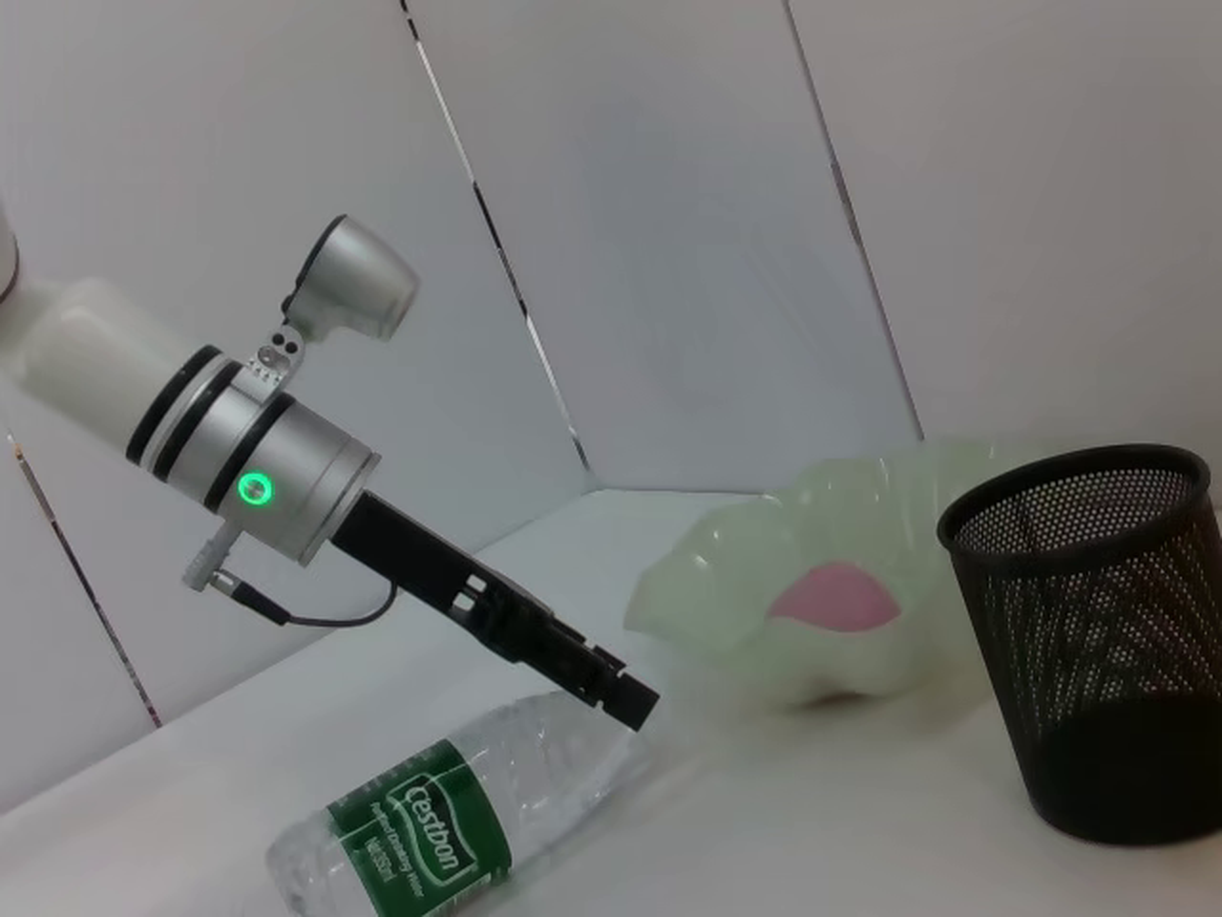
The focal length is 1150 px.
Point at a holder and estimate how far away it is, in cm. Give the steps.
Pixel: (1100, 648)
Opposite edges: (1064, 455), (1137, 845)
Apparent size = √((1137 − 1064)² + (845 − 455)²) = 397 px
Real size ≈ 12.9 cm
Distance = focal length × real size / apparent size = 1150 × 12.9 / 397 = 37.4 cm
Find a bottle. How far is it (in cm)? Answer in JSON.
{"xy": [449, 830], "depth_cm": 45.9}
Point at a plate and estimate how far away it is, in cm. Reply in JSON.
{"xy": [707, 575], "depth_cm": 61.4}
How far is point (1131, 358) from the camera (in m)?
0.561
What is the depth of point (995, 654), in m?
0.377
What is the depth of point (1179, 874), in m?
0.348
